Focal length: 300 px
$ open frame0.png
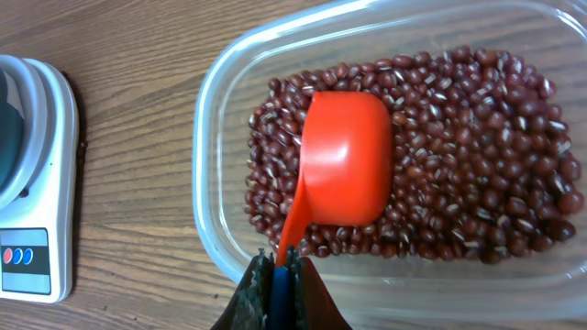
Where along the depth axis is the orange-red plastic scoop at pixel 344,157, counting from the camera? about 0.127 meters
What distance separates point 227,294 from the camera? about 0.201 meters
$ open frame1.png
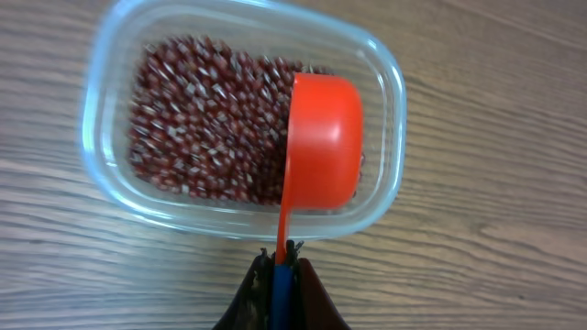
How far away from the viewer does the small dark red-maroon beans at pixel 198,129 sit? about 0.170 meters
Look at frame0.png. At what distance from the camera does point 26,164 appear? about 0.240 meters
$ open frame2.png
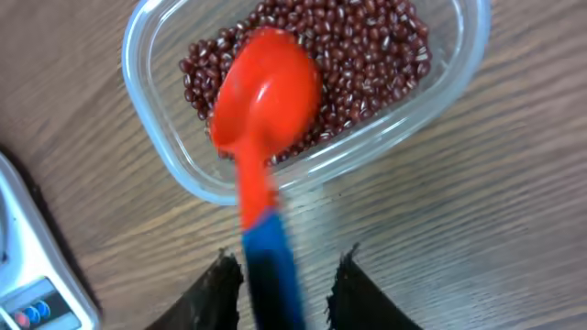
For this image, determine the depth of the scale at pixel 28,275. about 0.253 meters
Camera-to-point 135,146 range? about 0.241 meters
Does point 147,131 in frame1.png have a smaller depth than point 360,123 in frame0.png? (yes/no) no
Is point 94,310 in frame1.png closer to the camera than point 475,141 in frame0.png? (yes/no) no
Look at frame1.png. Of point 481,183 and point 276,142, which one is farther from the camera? point 481,183
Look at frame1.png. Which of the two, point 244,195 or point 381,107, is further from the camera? point 381,107
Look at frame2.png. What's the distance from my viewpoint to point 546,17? about 0.169 meters
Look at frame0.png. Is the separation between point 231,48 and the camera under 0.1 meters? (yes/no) no
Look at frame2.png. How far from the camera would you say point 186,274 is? about 0.243 meters
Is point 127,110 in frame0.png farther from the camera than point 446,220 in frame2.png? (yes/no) yes
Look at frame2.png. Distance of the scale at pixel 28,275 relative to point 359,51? about 0.320 meters
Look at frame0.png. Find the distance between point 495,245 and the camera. about 0.126 meters
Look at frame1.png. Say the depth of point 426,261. about 0.247 meters
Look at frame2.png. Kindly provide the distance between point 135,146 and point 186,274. about 0.112 meters
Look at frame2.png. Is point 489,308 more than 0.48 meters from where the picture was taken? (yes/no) no
